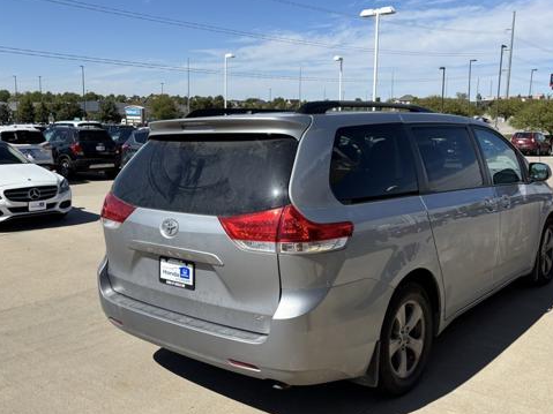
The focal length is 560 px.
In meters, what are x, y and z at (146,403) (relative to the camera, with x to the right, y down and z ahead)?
(-0.82, 1.23, 3.51)

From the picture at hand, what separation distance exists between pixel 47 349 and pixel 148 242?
1.62 meters

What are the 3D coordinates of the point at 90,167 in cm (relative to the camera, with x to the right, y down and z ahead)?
(-603, -127, 1788)

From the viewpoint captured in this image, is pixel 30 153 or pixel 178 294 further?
pixel 30 153

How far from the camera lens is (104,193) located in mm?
14434

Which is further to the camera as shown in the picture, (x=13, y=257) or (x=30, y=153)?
(x=30, y=153)

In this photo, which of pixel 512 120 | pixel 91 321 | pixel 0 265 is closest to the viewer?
pixel 91 321

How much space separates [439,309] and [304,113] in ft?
5.40

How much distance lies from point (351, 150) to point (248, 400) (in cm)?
171

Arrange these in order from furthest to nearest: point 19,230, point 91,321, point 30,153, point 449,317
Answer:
point 30,153 → point 19,230 → point 91,321 → point 449,317

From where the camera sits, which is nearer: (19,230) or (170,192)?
(170,192)

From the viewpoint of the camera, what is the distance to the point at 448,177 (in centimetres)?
416

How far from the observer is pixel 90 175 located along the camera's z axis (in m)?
20.4

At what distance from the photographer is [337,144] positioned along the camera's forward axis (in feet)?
10.7

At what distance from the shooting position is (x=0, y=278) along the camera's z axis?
20.5 feet

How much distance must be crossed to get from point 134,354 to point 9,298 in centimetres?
207

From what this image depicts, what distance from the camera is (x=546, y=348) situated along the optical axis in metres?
4.47

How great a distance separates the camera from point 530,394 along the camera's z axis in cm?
371

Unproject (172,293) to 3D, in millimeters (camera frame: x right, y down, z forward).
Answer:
(-621, 516, 3325)

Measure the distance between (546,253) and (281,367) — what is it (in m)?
4.24

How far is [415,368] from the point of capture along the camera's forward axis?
3.76 metres

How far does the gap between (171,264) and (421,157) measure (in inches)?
73.8

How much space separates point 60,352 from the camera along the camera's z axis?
14.0 feet
